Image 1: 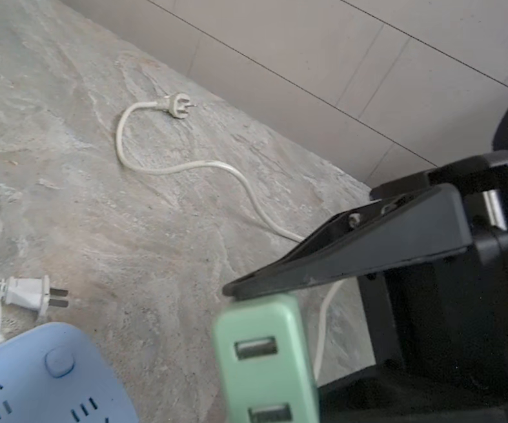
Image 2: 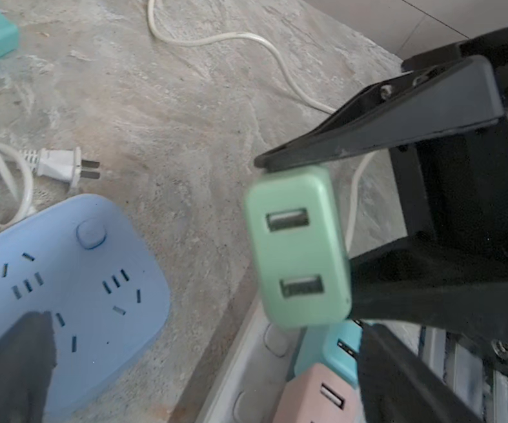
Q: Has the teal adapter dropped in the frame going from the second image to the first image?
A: yes
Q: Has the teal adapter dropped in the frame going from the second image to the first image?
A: yes
